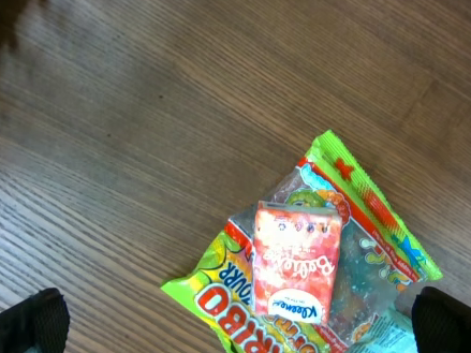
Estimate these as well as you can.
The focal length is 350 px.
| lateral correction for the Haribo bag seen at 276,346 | right |
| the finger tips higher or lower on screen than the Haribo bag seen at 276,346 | higher |
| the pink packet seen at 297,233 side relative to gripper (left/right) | right |
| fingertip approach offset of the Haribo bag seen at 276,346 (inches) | 4 |
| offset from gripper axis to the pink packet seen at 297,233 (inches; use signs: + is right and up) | 1, -2 |
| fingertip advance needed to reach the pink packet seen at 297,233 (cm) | 10 |
